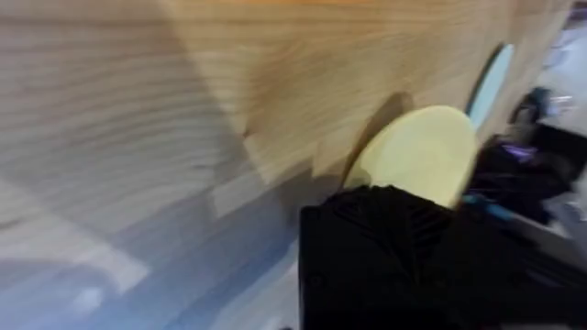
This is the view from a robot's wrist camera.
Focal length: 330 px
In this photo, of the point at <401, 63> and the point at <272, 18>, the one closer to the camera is the point at <272, 18>.
